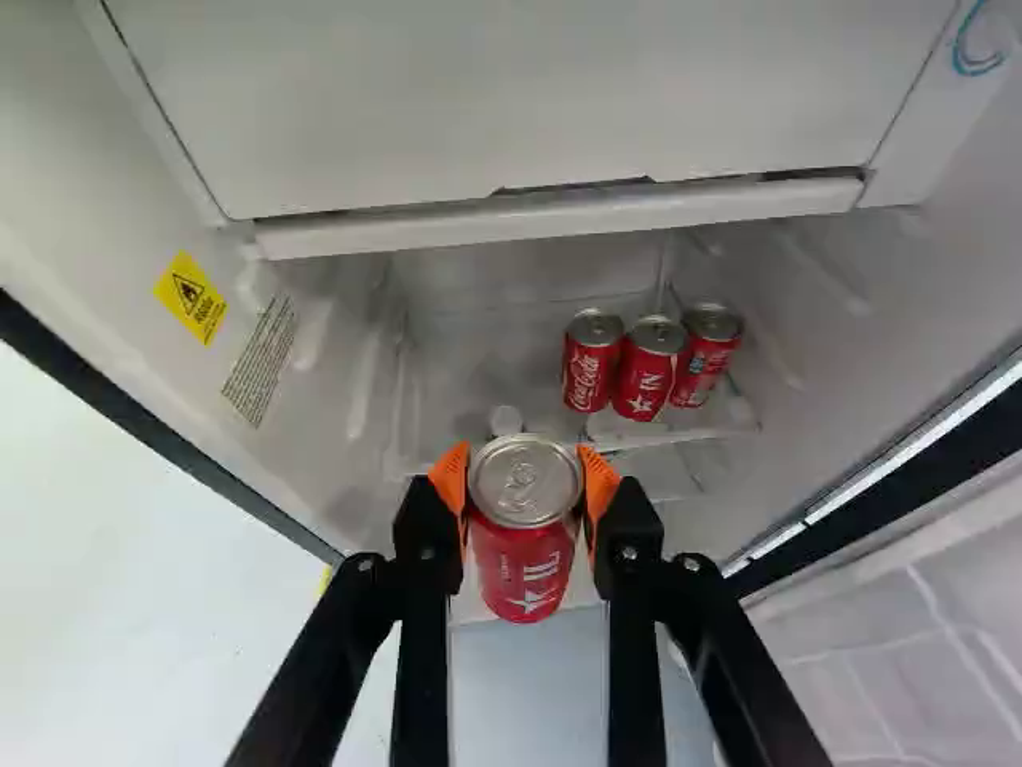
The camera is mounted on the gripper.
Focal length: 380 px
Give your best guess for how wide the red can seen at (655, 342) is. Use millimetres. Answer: 47mm
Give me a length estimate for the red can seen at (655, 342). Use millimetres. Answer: 107mm
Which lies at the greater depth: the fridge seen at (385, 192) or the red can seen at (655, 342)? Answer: The red can
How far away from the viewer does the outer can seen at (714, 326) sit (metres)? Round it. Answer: 0.35m
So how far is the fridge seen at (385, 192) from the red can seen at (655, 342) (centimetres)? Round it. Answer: 25cm
